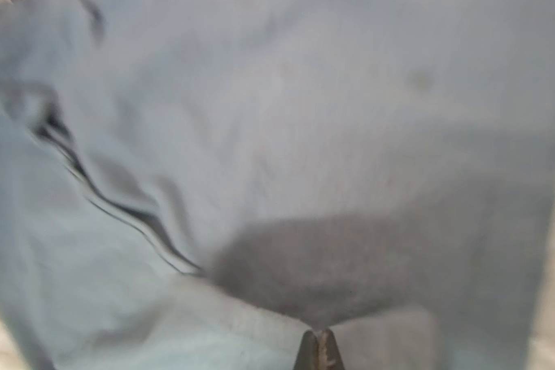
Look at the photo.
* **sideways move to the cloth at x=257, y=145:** left by 4.0 cm
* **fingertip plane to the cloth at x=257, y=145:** 12.0 cm
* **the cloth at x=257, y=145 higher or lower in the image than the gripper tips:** higher
